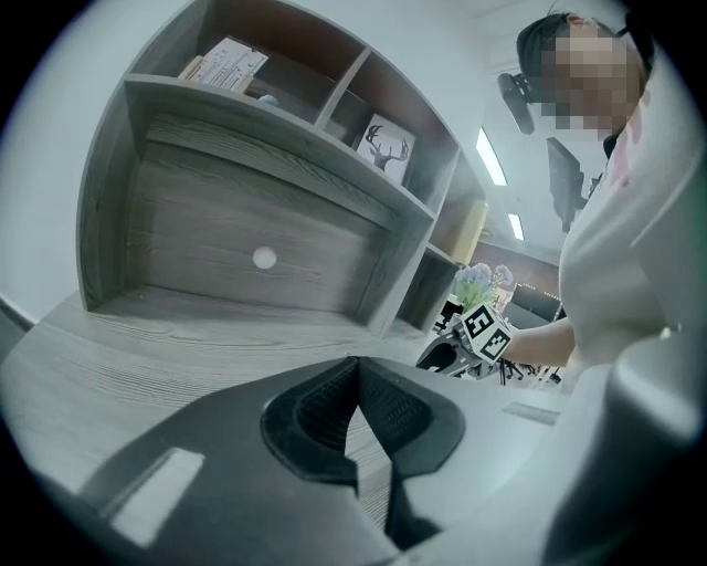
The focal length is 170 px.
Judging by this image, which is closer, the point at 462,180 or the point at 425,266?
the point at 462,180

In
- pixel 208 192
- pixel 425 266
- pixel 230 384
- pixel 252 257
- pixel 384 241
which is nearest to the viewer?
pixel 230 384

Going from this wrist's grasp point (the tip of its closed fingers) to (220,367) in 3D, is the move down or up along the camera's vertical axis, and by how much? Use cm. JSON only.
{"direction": "down", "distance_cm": 6.7}

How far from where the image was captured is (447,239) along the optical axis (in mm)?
528

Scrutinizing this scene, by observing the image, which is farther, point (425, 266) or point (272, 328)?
point (425, 266)

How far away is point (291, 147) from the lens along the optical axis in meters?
0.238

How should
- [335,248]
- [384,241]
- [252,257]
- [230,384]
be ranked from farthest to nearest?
[384,241], [335,248], [252,257], [230,384]

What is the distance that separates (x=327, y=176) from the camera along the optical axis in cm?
31.5

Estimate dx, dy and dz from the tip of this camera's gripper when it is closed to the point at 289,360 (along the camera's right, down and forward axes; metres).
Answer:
(-0.114, 0.082, 0.135)

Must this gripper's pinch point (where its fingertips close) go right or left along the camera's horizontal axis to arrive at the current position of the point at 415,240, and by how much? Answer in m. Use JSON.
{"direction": "right", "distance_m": 0.141}

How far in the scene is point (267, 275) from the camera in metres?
0.354

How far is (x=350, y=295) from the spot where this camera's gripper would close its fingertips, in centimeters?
38.3

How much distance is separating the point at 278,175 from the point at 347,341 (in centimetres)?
37.5

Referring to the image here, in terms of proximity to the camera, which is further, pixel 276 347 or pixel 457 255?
pixel 457 255

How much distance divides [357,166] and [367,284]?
33.3 centimetres

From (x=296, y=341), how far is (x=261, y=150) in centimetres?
36.3

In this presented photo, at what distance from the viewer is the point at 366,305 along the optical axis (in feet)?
1.627

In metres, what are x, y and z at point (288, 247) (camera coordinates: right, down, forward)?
(-0.150, -0.070, 0.358)

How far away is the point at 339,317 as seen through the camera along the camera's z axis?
0.462 meters

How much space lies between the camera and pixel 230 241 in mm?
288

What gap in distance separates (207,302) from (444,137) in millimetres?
658

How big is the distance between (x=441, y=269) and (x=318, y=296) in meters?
0.444

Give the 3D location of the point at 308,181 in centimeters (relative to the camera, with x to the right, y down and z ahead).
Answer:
(-9.5, -19.6, 30.5)

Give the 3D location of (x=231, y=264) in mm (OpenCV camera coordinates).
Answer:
(-261, -28, 304)

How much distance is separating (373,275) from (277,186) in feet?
1.120

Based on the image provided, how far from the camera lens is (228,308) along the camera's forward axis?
29.1 cm

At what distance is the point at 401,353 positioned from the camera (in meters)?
0.396
